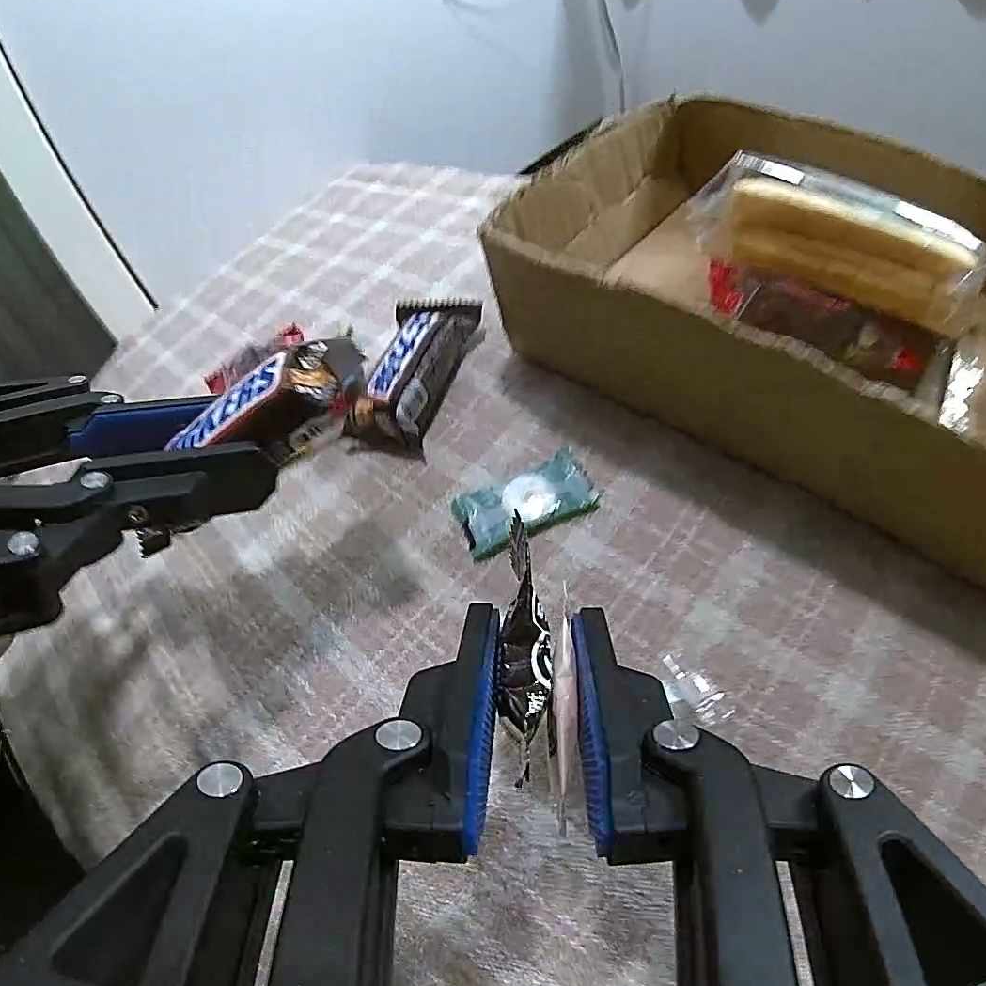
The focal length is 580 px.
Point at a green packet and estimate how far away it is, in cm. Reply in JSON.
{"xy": [557, 491], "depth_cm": 19.6}
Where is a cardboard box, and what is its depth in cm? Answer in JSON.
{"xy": [625, 321], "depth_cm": 17.0}
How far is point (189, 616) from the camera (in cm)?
19.5
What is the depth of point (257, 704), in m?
0.170
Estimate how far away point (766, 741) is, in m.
0.139
